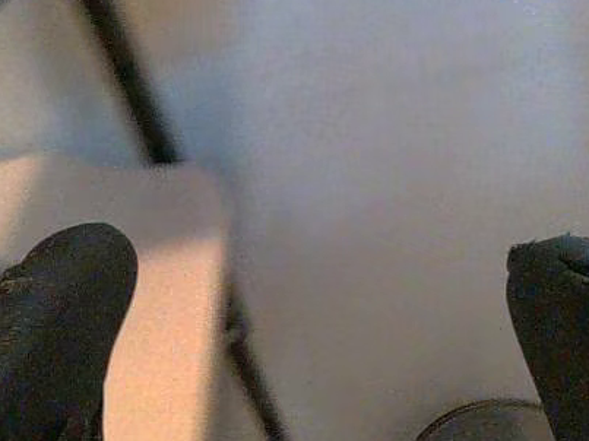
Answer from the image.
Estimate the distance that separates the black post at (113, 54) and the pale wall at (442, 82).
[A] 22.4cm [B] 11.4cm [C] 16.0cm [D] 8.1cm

A

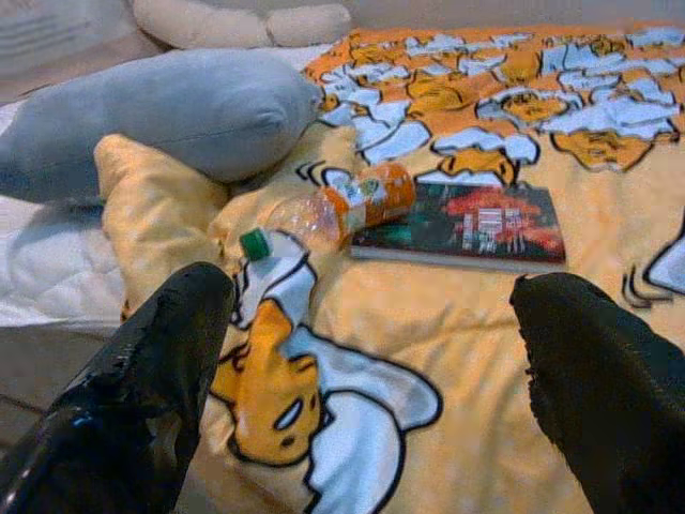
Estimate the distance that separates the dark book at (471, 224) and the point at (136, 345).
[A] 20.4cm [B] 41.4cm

B

